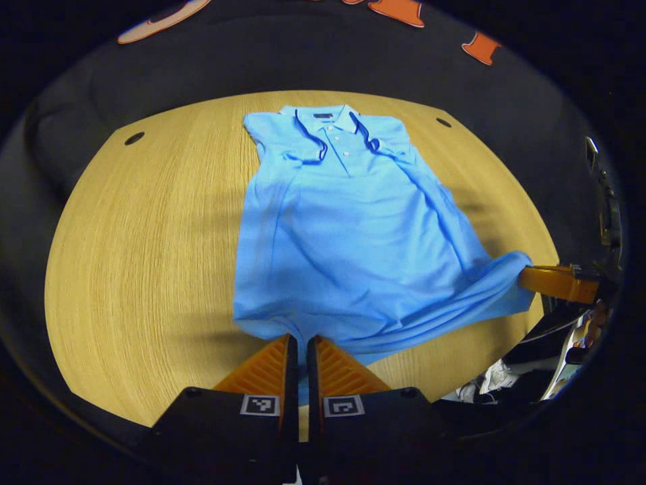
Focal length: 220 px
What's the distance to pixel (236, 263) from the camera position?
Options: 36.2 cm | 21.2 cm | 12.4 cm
21.2 cm

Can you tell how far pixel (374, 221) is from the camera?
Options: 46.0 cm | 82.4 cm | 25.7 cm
25.7 cm

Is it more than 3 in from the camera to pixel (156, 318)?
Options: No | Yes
Yes

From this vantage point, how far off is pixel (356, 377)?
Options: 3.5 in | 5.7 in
3.5 in

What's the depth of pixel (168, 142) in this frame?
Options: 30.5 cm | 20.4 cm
30.5 cm

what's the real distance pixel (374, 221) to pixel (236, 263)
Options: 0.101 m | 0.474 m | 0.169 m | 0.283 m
0.169 m

